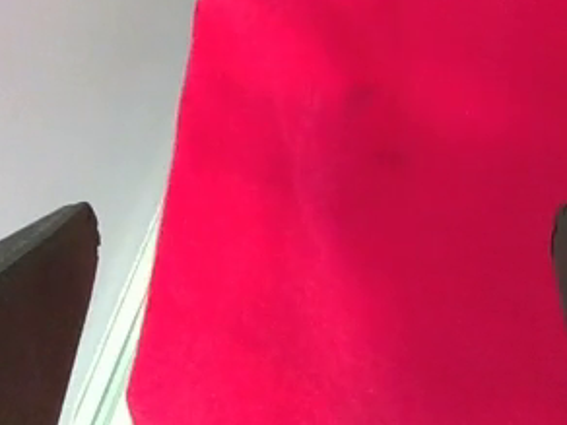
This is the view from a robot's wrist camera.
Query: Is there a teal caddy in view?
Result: No
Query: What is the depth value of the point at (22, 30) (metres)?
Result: 0.276m
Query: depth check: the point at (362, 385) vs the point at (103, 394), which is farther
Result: The point at (103, 394)
